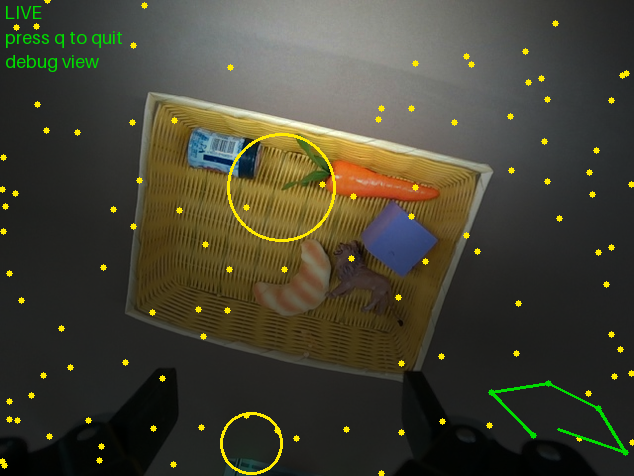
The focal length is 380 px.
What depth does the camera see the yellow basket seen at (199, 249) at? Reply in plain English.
The yellow basket seen at (199, 249) sits about 52.5 centimeters away.
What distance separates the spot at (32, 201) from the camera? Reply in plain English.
Depth: 51.5 centimeters.
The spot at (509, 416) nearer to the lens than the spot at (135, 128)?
no
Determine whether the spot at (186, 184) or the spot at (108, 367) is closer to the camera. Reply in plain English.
The spot at (186, 184) is closest.
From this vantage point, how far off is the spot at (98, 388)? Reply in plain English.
Estimated at 59.8 centimeters.
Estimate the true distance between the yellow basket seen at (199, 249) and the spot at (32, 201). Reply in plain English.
Around 23.5 centimeters, point to point.
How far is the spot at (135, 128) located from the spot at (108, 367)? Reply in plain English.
I'd say 36.5 centimeters.
